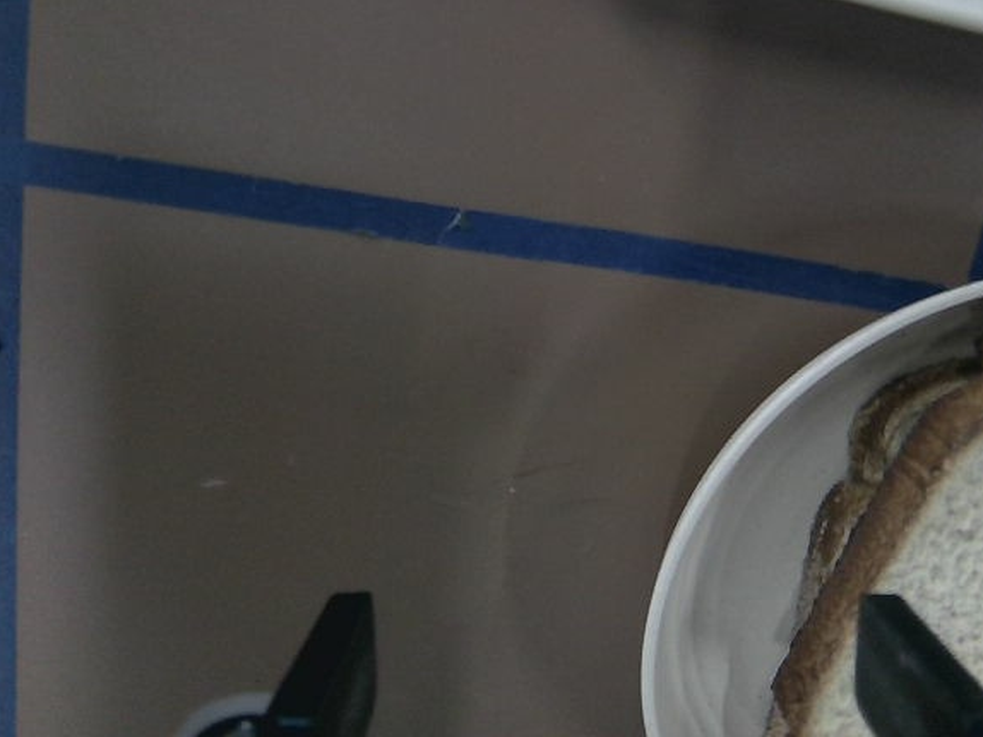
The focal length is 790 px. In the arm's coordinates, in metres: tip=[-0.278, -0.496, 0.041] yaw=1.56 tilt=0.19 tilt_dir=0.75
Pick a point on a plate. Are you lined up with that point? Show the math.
Plate: pixel (720, 621)
Where the gripper would land: (568, 494)
Offset right in the image ≈ 0.041 m
Offset up in the image ≈ -0.038 m
Image right, in the arm's axes = (cos(yaw), sin(yaw)) = (cos(1.56), sin(1.56)) = (0.011, 1.000)
Image up, in the arm's axes = (-sin(yaw), cos(yaw)) = (-1.000, 0.011)
Move = offset right × image right + offset up × image up = 0.041 × (0.011, 1.000) + (-0.038) × (-1.000, 0.011) = (0.038, 0.041) m
Target = tip + move = (-0.278, -0.496) + (0.038, 0.041) = (-0.240, -0.455) m
Length of the move = √(0.038² + 0.041²) = 0.056 m
Lined up (within 0.02 m)? 0.056 ≥ 0.02, so no
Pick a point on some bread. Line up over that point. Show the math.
Bread: pixel (966, 487)
Where the gripper would land: (568, 494)
Offset right in the image ≈ 0.095 m
Offset up in the image ≈ 0.007 m
Image right, in the arm's axes = (cos(yaw), sin(yaw)) = (cos(1.56), sin(1.56)) = (0.011, 1.000)
Image up, in the arm's axes = (-sin(yaw), cos(yaw)) = (-1.000, 0.011)
Move = offset right × image right + offset up × image up = 0.095 × (0.011, 1.000) + 0.007 × (-1.000, 0.011) = (-0.006, 0.095) m
Target = tip + move = (-0.278, -0.496) + (-0.006, 0.095) = (-0.284, -0.401) m
Length of the move = √((-0.006)² + 0.095²) = 0.095 m
Lined up before moving (within 0.02 m)? 0.095 ≥ 0.02, so no
